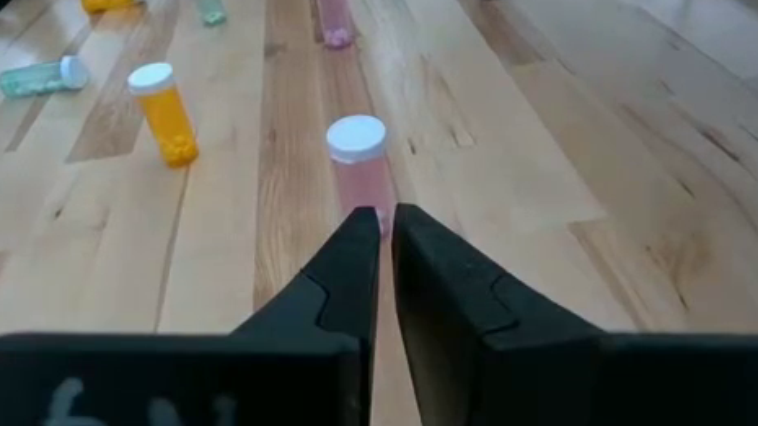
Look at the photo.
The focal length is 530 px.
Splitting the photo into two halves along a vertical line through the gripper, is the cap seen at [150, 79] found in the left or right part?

left

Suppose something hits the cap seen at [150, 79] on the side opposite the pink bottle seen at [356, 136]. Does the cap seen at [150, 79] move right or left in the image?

right

